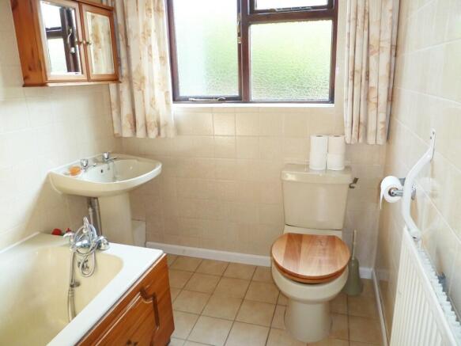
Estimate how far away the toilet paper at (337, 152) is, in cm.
192.0
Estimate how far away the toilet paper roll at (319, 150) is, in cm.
197.2
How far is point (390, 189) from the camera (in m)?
1.393
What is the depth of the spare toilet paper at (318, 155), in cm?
197.2
